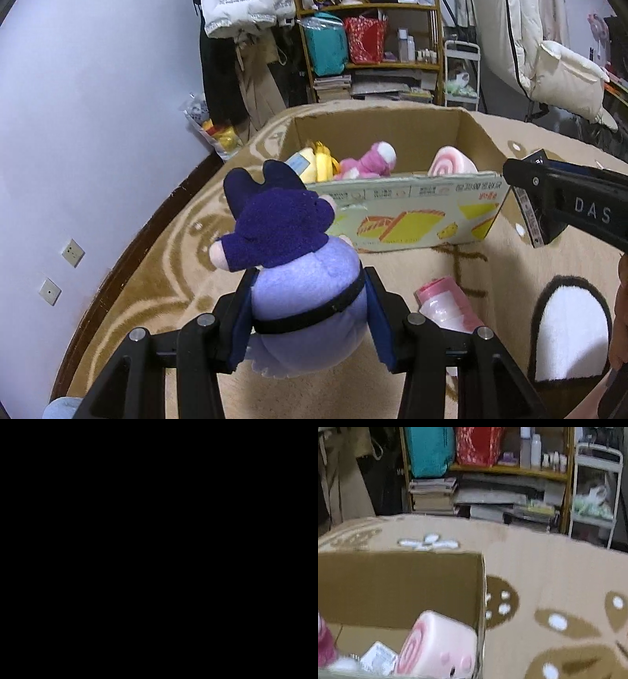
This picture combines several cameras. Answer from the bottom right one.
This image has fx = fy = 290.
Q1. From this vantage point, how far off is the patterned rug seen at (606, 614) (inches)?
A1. 14.6 inches

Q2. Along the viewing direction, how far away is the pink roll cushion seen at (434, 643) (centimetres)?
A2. 21.3 centimetres

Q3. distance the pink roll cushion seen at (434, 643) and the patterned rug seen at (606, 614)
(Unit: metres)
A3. 0.272 metres

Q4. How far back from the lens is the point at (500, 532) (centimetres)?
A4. 58.3 centimetres

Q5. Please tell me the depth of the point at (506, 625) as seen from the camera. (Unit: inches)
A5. 13.5 inches

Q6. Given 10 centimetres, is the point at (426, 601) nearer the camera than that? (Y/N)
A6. N

